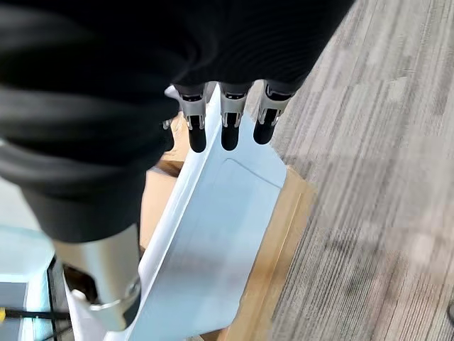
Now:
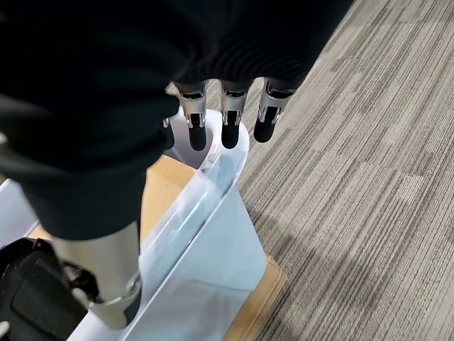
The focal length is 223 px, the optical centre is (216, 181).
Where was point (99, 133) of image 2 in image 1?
on the gripper
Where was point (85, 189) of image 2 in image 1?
on the gripper
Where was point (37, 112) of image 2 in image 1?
on the gripper
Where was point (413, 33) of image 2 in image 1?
out of view
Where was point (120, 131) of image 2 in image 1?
on the gripper
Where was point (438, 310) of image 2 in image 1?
[439, 166]
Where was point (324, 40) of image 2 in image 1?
on the gripper
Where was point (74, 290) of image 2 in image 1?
on the gripper
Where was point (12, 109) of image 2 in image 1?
on the gripper
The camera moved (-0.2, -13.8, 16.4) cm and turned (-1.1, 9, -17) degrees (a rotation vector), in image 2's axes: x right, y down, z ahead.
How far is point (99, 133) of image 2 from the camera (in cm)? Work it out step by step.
Same point in image 1: it moves with the camera, so can't triangulate
Estimated depth ≈ 5.0 cm
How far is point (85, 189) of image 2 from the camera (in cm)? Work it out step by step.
Same point in image 1: it moves with the camera, so can't triangulate
Estimated depth ≈ 5.3 cm
